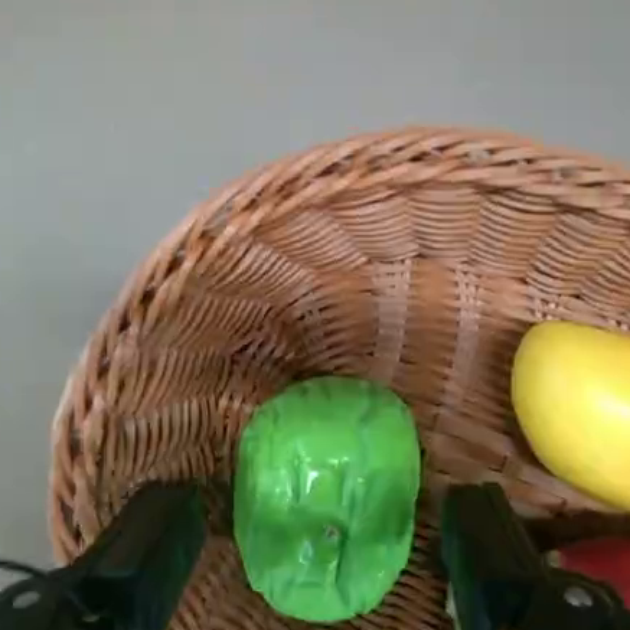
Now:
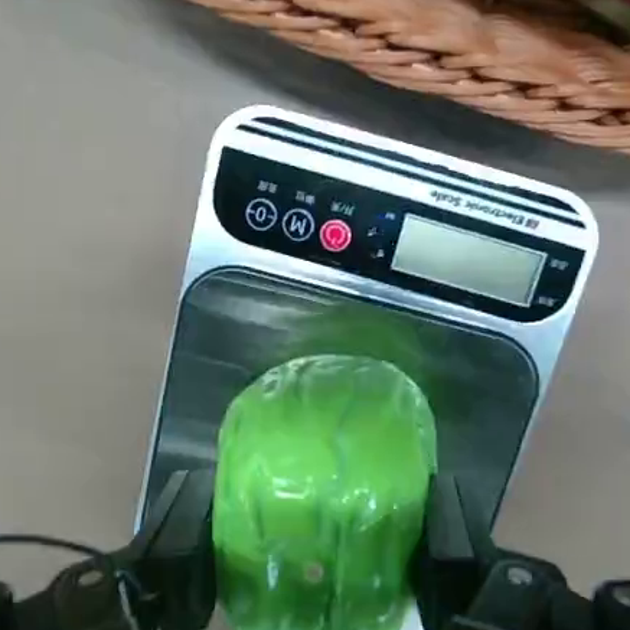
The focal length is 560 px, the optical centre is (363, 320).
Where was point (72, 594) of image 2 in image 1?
on the gripper
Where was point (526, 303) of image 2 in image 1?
out of view
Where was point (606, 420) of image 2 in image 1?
out of view
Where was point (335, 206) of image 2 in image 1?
out of view
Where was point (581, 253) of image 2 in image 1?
out of view
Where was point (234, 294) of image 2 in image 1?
out of view
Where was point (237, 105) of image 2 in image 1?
out of view
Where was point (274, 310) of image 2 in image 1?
out of view
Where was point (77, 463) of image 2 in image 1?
out of view
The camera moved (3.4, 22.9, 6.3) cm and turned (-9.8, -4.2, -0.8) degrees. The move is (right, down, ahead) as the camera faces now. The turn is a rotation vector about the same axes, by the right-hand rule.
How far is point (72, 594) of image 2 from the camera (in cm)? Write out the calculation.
Match in image 1: it moves with the camera, so can't triangulate
Depth ≈ 8.9 cm
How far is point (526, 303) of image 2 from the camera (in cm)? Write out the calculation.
Match in image 1: out of view, so can't triangulate
Depth ≈ 21.0 cm
